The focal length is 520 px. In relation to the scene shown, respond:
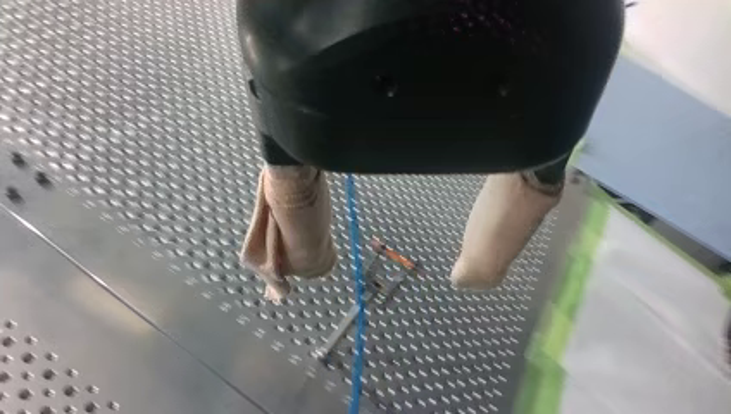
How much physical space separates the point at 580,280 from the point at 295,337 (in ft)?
1.478

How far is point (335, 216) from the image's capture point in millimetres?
623

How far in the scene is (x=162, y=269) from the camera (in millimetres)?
486

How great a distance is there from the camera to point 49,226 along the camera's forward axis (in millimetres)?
466

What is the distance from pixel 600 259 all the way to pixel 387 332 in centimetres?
43.0

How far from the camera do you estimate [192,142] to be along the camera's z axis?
0.604m

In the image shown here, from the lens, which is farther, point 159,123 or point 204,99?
point 204,99

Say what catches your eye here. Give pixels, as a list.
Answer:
- orange-marked post (368, 287)

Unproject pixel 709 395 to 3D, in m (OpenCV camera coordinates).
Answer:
(0.469, 0.240, 0.727)

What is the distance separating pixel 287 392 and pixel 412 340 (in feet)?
0.502

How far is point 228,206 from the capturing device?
56.6cm

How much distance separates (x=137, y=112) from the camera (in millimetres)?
597

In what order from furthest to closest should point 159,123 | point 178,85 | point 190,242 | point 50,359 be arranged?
point 178,85 → point 159,123 → point 190,242 → point 50,359

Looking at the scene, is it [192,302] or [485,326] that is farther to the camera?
[485,326]

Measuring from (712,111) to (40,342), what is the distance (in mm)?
1300

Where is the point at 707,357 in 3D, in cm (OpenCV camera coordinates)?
(50.3, 20.1, 78.5)

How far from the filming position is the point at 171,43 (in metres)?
0.700

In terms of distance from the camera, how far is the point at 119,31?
670 mm
